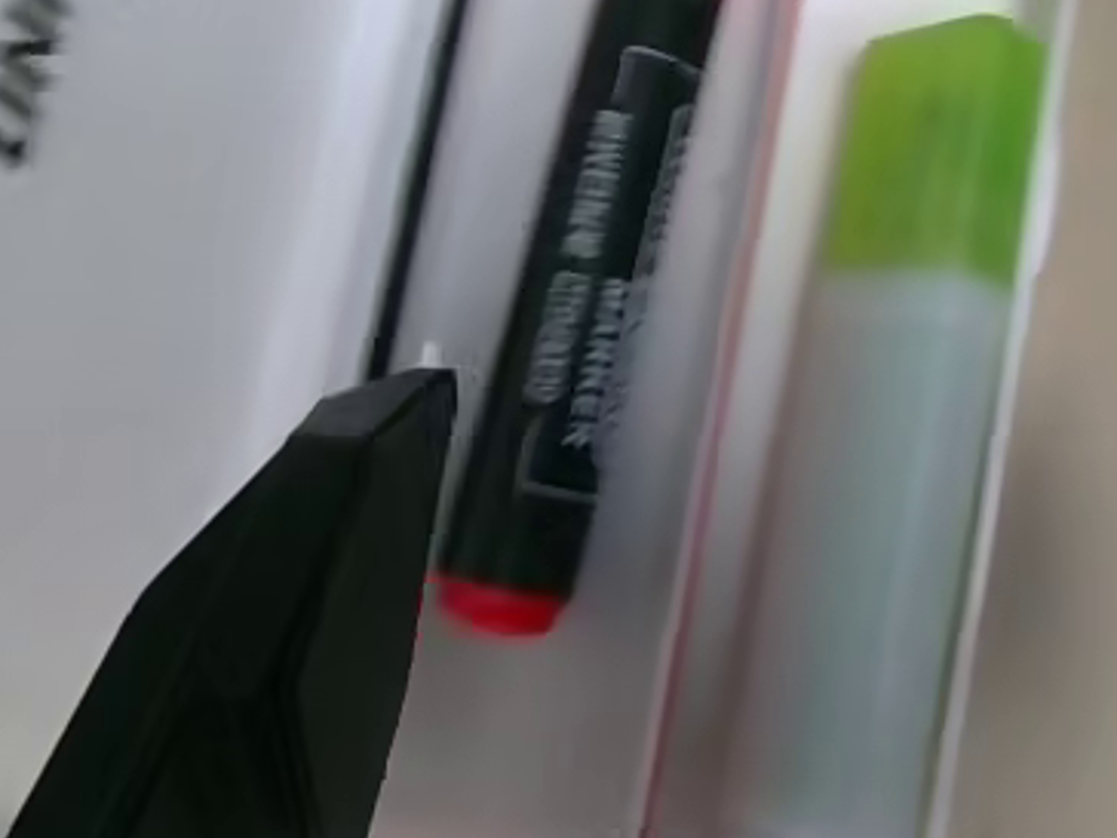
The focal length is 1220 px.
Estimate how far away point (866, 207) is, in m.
0.160
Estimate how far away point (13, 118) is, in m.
0.124
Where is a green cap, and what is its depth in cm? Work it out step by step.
Pixel: (934, 188)
Edges: (844, 133), (1029, 158)
Size in the image = sqrt((1029 - 844)**2 + (158 - 133)**2) = 187 px
Physical size ~ 2.6 cm
Distance = focal length * physical size / size in the image = 1220 * 2.6 / 187 = 17.0 cm
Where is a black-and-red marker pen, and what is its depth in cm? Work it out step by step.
Pixel: (517, 532)
Edges: (548, 182), (666, 213)
Size in the image = sqrt((666 - 548)**2 + (213 - 182)**2) = 122 px
Physical size ~ 1.6 cm
Distance = focal length * physical size / size in the image = 1220 * 1.6 / 122 = 16.0 cm
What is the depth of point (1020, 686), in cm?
15.7
